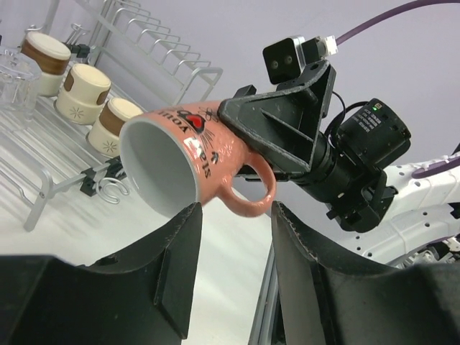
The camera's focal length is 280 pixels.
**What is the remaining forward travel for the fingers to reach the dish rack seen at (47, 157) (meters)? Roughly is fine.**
0.23 m.

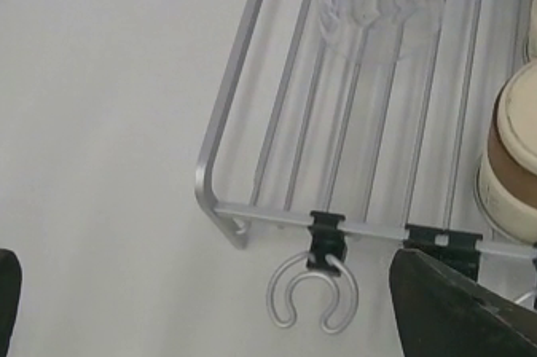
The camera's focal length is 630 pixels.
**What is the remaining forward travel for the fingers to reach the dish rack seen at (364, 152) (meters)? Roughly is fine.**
0.21 m.

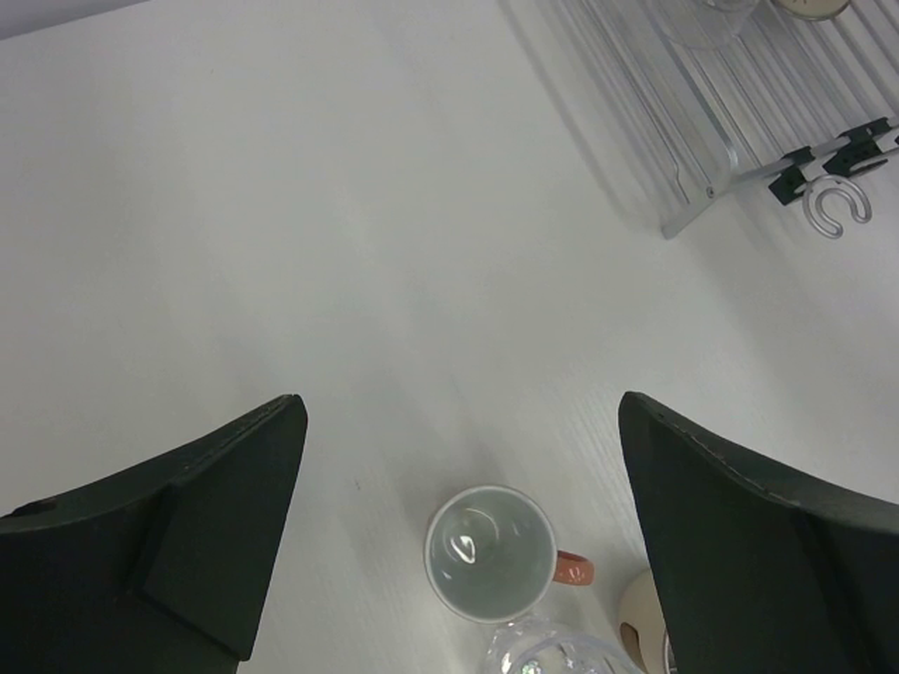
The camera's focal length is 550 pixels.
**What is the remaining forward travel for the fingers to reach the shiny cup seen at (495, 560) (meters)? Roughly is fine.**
0.03 m.

